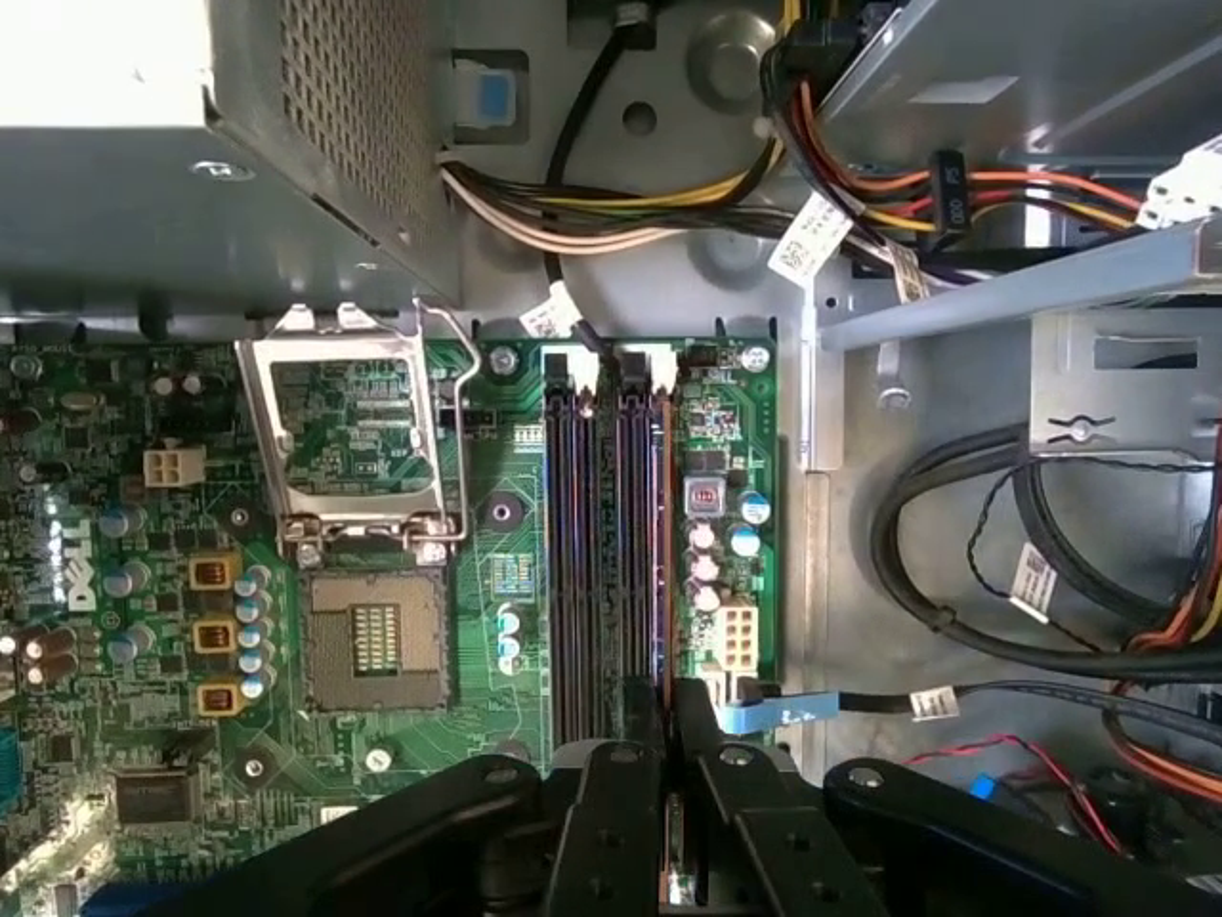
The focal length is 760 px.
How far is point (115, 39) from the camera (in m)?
0.07
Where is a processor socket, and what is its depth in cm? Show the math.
Position in the image: (371, 621)
Opposite edges: (307, 642), (443, 639)
Apparent span = √((443 − 307)² + (642 − 639)²) = 136 px
Actual span ≈ 3.9 cm
Depth = focal length × actual span ÷ apparent span = 760 × 3.9 ÷ 136 = 21.8 cm
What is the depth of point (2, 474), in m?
0.21
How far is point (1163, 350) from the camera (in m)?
0.18
